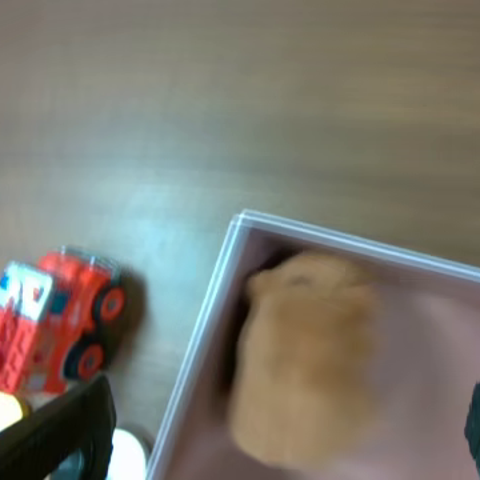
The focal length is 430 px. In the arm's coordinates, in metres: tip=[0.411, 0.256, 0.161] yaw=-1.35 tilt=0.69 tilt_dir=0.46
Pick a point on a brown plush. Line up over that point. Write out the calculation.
Brown plush: at (300, 414)
Spot straight below the gripper: (343, 370)
Gap right in the image ≈ -0.018 m
Gap up in the image ≈ -0.018 m
Image right, in the arm's axes = (cos(yaw), sin(yaw)) = (cos(-1.35), sin(-1.35)) = (0.219, -0.976)
Image up, in the arm's axes = (-sin(yaw), cos(yaw)) = (0.976, 0.219)
Move = gap right · image right + gap up · image up = -0.018 · (0.219, -0.976) + (-0.018) · (0.976, 0.219) = (-0.022, 0.014) m
Target = tip + move = (0.411, 0.256) + (-0.022, 0.014) = (0.389, 0.270) m
Distance to move = √((-0.022)² + 0.014²) = 0.026 m
Already lined up (within 0.02 m)? 0.026 ≥ 0.02, so no
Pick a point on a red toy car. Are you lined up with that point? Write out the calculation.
Red toy car: at (55, 308)
Spot straight below the gripper: (343, 370)
Gap right in the image ≈ -0.175 m
Gap up in the image ≈ 0.030 m
Image right, in the arm's axes = (cos(yaw), sin(yaw)) = (cos(-1.35), sin(-1.35)) = (0.219, -0.976)
Image up, in the arm's axes = (-sin(yaw), cos(yaw)) = (0.976, 0.219)
Move = gap right · image right + gap up · image up = -0.175 · (0.219, -0.976) + 0.030 · (0.976, 0.219) = (-0.009, 0.177) m
Target = tip + move = (0.411, 0.256) + (-0.009, 0.177) = (0.402, 0.433) m
Distance to move = √((-0.009)² + 0.177²) = 0.177 m
Lined up (within 0.02 m)? 0.177 ≥ 0.02, so no
